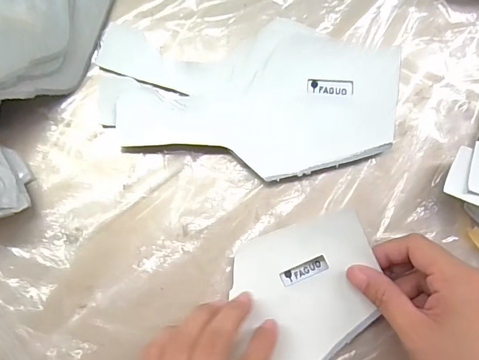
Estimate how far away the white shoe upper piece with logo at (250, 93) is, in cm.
30.4
